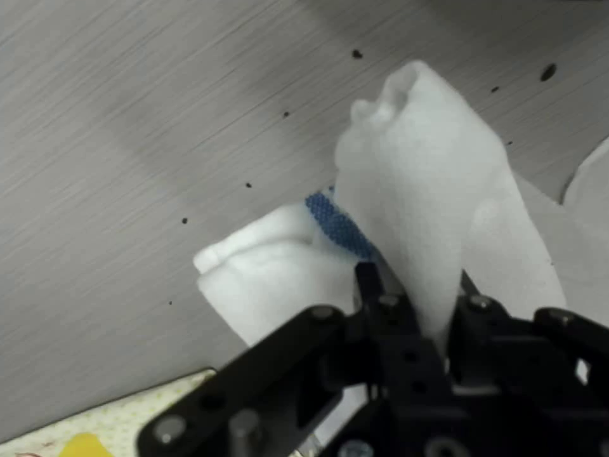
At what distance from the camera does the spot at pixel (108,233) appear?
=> About 34.7 cm.
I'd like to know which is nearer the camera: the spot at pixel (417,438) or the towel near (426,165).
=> The spot at pixel (417,438).
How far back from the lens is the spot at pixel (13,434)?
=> About 47.6 cm.
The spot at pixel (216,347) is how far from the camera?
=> About 43.3 cm.
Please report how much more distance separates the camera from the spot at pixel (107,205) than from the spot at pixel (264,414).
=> About 24.4 cm.
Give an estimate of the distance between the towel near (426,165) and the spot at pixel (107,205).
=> About 25.6 cm.
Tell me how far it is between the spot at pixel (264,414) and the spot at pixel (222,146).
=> About 24.8 cm.
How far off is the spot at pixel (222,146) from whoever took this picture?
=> About 31.6 cm.
